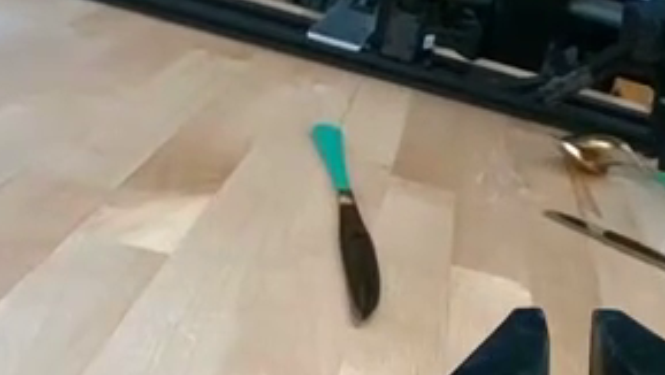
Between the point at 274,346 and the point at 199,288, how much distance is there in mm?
50

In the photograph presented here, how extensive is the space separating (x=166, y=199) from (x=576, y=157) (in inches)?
13.85

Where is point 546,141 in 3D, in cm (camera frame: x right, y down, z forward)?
(19.0, -4.1, 64.2)

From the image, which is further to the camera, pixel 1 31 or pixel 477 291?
pixel 1 31

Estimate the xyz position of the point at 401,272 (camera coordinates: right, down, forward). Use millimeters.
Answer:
(38, 46, 405)

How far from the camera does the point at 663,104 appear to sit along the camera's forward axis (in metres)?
0.584

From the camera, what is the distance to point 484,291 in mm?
403

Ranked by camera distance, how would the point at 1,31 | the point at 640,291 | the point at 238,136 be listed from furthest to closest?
the point at 1,31 > the point at 238,136 > the point at 640,291

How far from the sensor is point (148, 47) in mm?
636

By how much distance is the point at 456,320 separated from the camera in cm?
37.4

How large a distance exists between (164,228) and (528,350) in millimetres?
336

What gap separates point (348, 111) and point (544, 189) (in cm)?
16.7

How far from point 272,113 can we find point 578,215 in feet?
0.776

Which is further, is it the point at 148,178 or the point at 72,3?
the point at 72,3

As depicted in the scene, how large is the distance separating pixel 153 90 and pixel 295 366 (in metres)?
0.293

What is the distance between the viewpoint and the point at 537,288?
16.39 inches

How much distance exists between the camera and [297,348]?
335 millimetres

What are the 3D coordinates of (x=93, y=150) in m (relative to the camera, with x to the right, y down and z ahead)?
(-0.133, -0.020, 0.463)

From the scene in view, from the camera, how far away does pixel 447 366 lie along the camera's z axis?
0.340 meters

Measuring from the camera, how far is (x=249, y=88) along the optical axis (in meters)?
0.602

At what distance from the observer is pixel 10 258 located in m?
0.358

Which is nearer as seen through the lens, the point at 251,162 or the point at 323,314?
the point at 323,314

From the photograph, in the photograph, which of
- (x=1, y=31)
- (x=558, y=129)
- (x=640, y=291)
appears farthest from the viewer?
(x=558, y=129)
